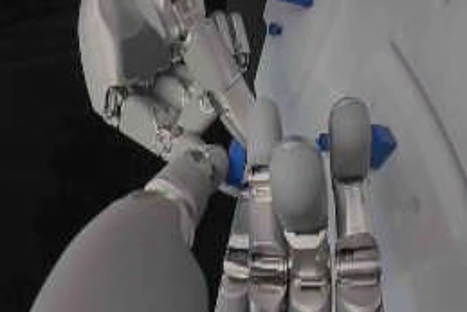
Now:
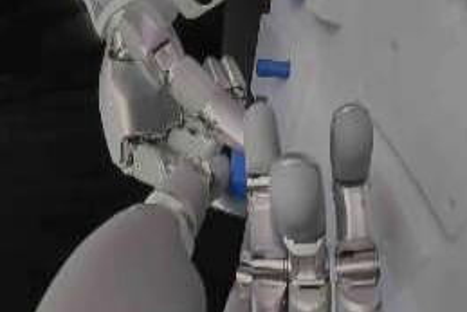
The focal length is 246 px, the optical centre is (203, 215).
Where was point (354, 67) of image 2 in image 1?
[394, 9]
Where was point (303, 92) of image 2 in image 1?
[327, 26]
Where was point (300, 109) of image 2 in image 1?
[321, 43]
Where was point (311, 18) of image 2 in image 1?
out of view
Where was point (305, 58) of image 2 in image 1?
out of view
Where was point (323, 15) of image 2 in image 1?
out of view
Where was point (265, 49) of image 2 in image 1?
out of view
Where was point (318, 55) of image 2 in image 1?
out of view
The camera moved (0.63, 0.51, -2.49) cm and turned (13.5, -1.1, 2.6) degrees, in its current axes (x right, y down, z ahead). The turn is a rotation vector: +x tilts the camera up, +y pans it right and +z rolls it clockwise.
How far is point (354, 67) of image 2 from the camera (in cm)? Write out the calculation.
In image 1: (394, 9)
Lens distortion: too large to triangulate
Depth ≈ 15.1 cm
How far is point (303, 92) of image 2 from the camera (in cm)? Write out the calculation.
In image 1: (327, 26)
Lens distortion: too large to triangulate
Depth ≈ 22.9 cm
